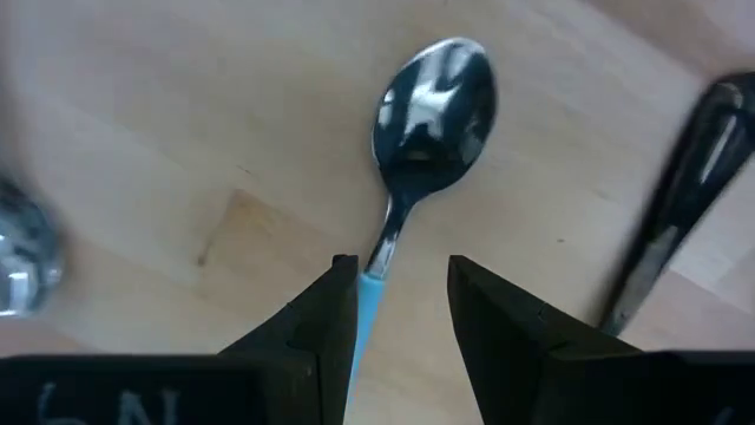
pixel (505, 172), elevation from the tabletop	0.0 inches
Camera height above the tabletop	4.2 inches
